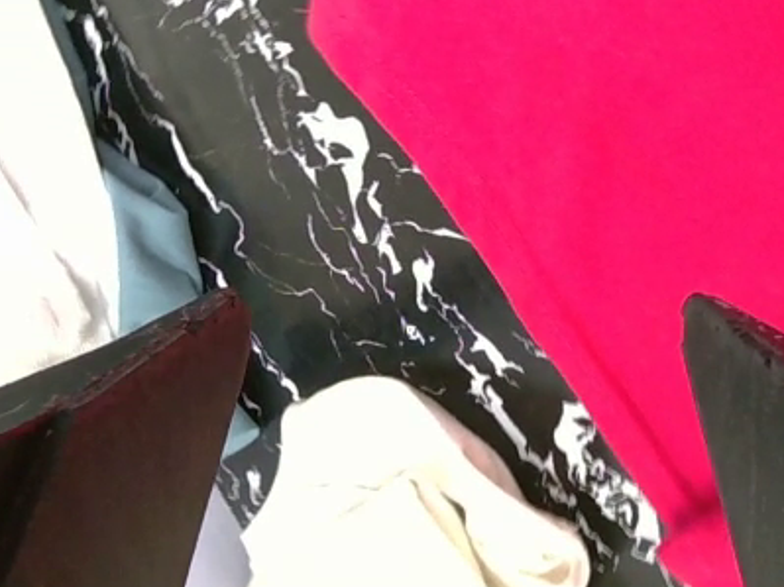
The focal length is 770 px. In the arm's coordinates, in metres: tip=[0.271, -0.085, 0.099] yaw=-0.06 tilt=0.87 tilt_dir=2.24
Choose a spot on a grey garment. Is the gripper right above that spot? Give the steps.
Grey garment: pixel (160, 271)
Where the gripper would land: (661, 223)
Error right in the image ~ -0.246 m
Error up in the image ~ -0.065 m
Image right, in the arm's axes = (cos(yaw), sin(yaw)) = (cos(-0.06), sin(-0.06)) = (0.998, -0.060)
Image up, in the arm's axes = (-sin(yaw), cos(yaw)) = (0.060, 0.998)
Move = error right * image right + error up * image up = -0.246 * (0.998, -0.060) + (-0.065) * (0.060, 0.998) = (-0.249, -0.050) m
Target = tip + move = (0.271, -0.085) + (-0.249, -0.050) = (0.022, -0.135) m
Length of the move = sqrt((-0.249)**2 + (-0.050)**2) = 0.254 m
Lined up (within 0.02 m)? 0.254 >= 0.02, so no
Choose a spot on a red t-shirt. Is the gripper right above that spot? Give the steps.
Red t-shirt: pixel (728, 20)
Where the gripper would land: (661, 223)
Error right in the image ~ 0.015 m
Error up in the image ~ 0.056 m
Image right, in the arm's axes = (cos(yaw), sin(yaw)) = (cos(-0.06), sin(-0.06)) = (0.998, -0.060)
Image up, in the arm's axes = (-sin(yaw), cos(yaw)) = (0.060, 0.998)
Move = error right * image right + error up * image up = 0.015 * (0.998, -0.060) + 0.056 * (0.060, 0.998) = (0.018, 0.055) m
Target = tip + move = (0.271, -0.085) + (0.018, 0.055) = (0.289, -0.030) m
Length of the move = sqrt(0.018**2 + 0.055**2) = 0.058 m
Lined up (within 0.02 m)? 0.058 >= 0.02, so no
